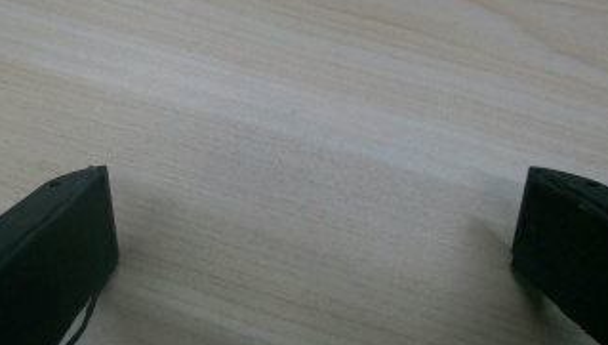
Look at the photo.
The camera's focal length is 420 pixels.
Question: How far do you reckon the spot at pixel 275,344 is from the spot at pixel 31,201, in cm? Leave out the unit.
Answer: 5.6

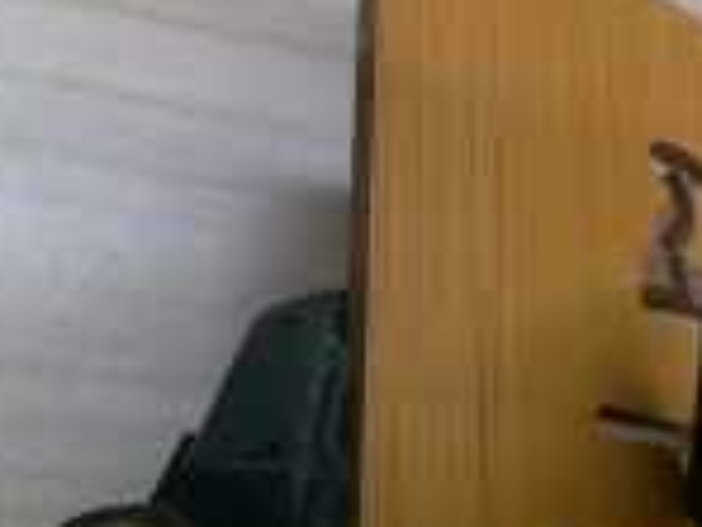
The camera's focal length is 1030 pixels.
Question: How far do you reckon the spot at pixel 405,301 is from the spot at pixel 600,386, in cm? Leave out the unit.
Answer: 2.4

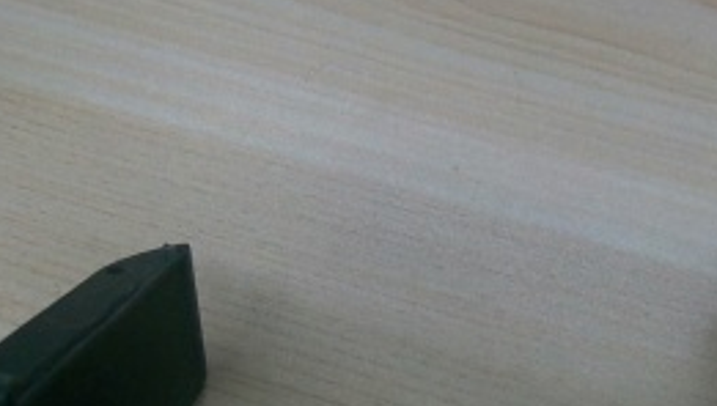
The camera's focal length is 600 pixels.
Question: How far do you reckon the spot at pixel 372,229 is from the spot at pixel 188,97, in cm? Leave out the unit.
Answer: 5.0

